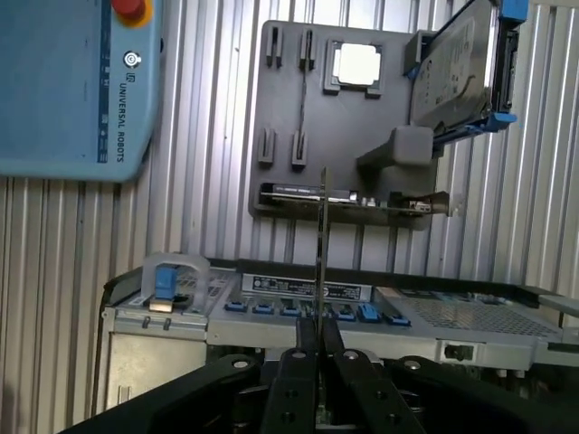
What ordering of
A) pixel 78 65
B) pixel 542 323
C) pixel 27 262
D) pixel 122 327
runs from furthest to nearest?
pixel 27 262
pixel 78 65
pixel 542 323
pixel 122 327

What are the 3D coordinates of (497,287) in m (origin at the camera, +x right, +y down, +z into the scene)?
(0.233, 0.075, 0.395)

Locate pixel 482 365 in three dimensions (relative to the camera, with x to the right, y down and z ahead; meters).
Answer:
(0.134, 0.100, 0.244)

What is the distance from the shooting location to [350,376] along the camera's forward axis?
9.4 centimetres

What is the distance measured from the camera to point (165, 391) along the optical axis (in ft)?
0.282

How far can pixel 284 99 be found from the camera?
393mm

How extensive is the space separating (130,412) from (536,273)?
465mm

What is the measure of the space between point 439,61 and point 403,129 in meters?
0.121

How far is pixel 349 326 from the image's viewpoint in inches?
9.85

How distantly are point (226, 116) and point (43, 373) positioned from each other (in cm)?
36.3

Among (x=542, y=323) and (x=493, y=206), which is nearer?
(x=542, y=323)

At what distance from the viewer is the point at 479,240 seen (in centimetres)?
41.0

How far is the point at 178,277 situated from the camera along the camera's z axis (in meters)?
0.268

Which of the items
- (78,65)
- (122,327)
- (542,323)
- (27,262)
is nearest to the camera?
(122,327)

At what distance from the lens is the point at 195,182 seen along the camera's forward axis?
402 millimetres

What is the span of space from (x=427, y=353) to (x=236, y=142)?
0.935 feet

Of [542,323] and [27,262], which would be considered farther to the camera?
[27,262]

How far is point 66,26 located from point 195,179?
0.653 ft

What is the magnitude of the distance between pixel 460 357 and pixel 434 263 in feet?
0.589

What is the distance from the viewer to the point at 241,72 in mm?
399

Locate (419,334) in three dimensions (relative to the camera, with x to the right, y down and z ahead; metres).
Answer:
(0.091, 0.079, 0.248)

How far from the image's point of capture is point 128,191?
400 millimetres

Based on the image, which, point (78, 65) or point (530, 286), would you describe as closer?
point (78, 65)
